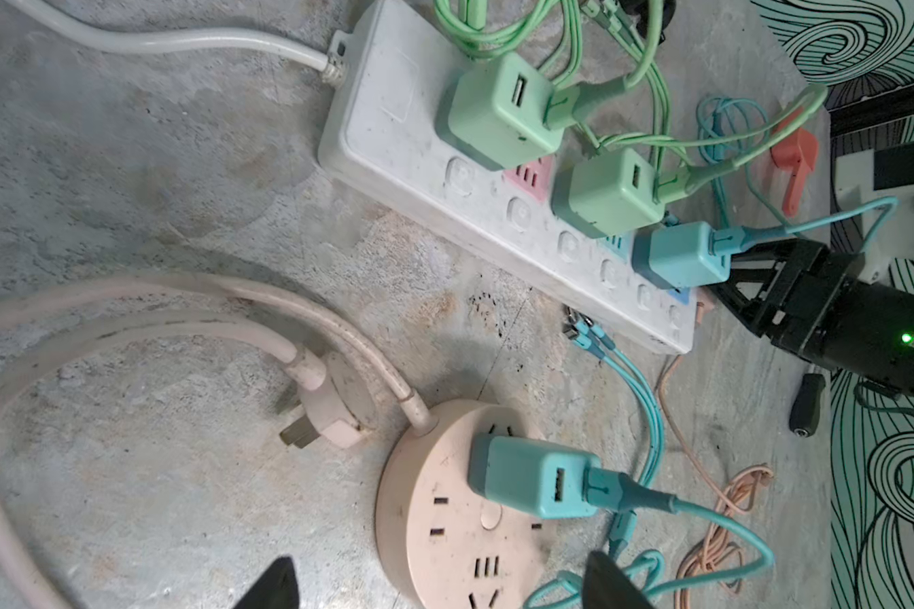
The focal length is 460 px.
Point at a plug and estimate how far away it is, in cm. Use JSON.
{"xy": [526, 473], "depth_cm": 19.0}
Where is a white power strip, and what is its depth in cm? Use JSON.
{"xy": [386, 153], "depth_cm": 19.8}
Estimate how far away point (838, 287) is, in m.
0.292
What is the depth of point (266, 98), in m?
0.200
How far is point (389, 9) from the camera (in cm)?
20.2
